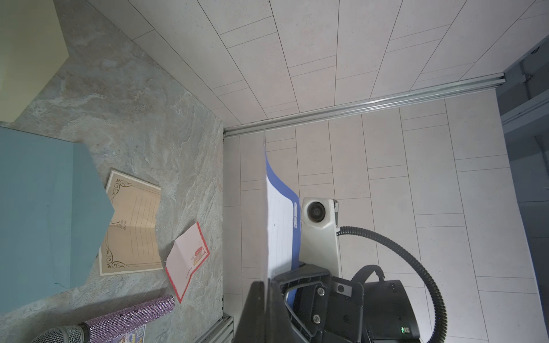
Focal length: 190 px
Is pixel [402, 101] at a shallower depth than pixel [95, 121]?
No
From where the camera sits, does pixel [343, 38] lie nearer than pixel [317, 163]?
Yes
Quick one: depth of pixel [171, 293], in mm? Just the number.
486
